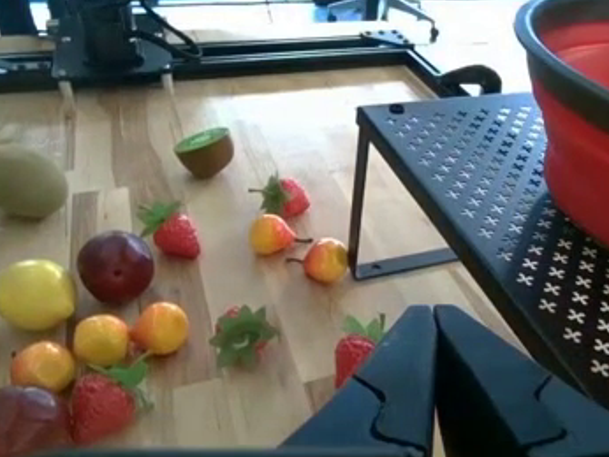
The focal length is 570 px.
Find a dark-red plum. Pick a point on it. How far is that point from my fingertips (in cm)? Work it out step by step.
Where the fingertips would meet: at (442, 324), depth: about 10.9 cm
Dark-red plum: at (115, 264), depth: about 36.5 cm
Ahead = object depth - fingertip depth = 36.5 - 10.9 = 25.6 cm
Right of the fingertips: about -18.5 cm
Down from the fingertips: about 0.5 cm
Total distance = sqrt(ahead^2 + right^2 + down^2) = sqrt(25.6^2 + (-18.5)^2 + 0.5^2) = 31.6 cm
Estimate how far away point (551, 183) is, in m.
0.27
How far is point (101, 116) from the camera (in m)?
0.59
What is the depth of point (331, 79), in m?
0.72
